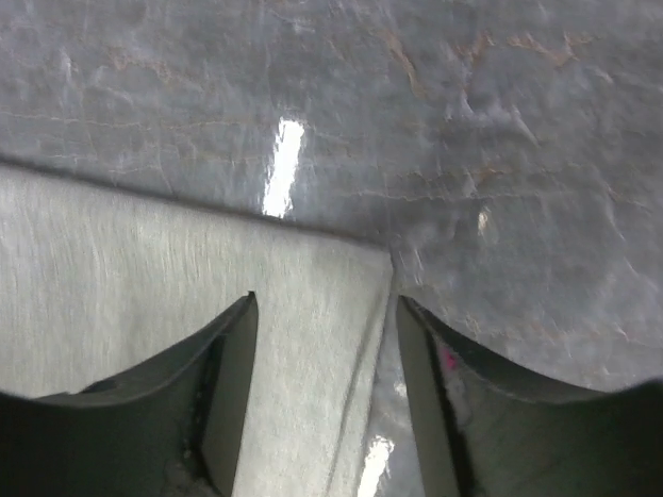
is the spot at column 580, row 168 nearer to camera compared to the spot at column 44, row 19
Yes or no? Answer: Yes
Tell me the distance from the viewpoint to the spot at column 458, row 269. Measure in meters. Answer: It's 0.181 m away.
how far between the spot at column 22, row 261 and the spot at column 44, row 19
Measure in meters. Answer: ~0.128 m
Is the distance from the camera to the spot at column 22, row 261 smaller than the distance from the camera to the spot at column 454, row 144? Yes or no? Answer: No
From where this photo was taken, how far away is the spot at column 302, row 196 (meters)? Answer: The depth is 0.187 m.
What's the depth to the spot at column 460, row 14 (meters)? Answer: The depth is 0.154 m.
